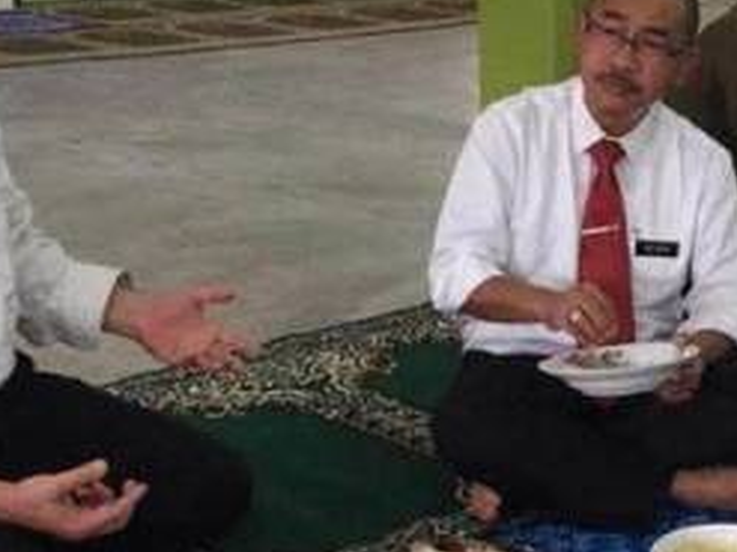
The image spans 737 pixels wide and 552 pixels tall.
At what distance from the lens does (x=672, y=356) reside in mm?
2194

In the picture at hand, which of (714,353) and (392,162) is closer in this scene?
(714,353)

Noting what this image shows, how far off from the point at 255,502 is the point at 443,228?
0.55m

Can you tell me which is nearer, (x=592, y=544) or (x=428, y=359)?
(x=592, y=544)

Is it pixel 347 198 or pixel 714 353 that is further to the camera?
pixel 347 198

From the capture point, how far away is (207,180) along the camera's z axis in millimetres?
5063

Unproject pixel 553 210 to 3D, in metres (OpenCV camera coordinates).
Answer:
(0.29, -0.10, 2.35)

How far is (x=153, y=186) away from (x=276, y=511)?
2.69 meters

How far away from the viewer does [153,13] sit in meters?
9.94

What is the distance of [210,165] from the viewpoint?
17.4 feet

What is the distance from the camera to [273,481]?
2.56 meters

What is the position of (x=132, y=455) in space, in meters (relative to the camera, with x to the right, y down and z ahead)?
(-0.34, 0.26, 2.24)

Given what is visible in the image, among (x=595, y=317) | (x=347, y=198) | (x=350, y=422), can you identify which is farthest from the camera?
(x=347, y=198)

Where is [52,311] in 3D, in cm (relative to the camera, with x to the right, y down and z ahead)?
(-46, 5, 227)

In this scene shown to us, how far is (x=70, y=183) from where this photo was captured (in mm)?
5048

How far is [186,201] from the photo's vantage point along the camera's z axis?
4.78 meters

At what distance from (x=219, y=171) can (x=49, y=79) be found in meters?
2.39

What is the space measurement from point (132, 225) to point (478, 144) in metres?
2.31

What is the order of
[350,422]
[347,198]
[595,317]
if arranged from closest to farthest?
1. [595,317]
2. [350,422]
3. [347,198]

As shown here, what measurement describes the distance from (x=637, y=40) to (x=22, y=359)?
1034 mm

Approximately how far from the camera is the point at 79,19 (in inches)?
378

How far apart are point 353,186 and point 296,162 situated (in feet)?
1.47

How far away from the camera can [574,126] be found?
235 cm
